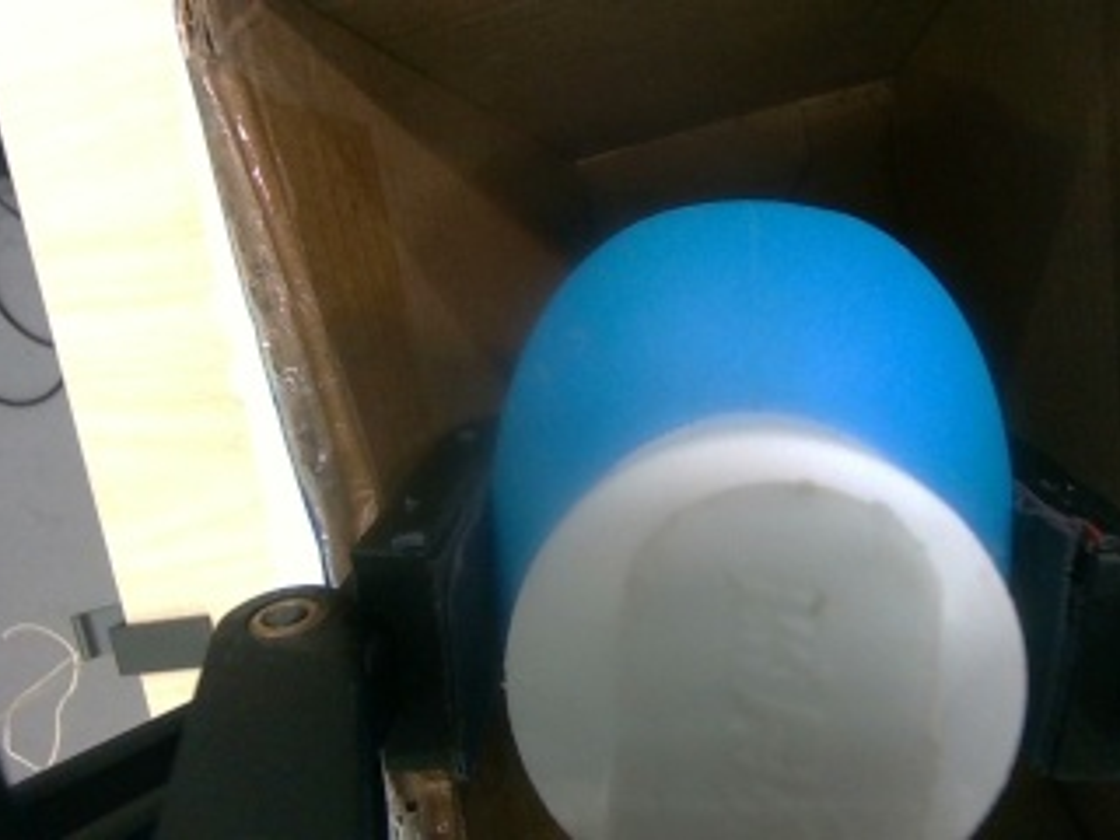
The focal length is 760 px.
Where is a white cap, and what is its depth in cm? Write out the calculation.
Pixel: (768, 670)
Endpoints: (512, 628), (1016, 628)
Apparent span = 1016 − 512 = 504 px
Physical span ≈ 4.0 cm
Depth = focal length × physical span / apparent span = 760 × 4.0 / 504 = 6.0 cm
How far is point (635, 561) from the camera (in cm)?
6.0
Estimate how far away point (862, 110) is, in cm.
22.8
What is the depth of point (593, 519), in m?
0.061
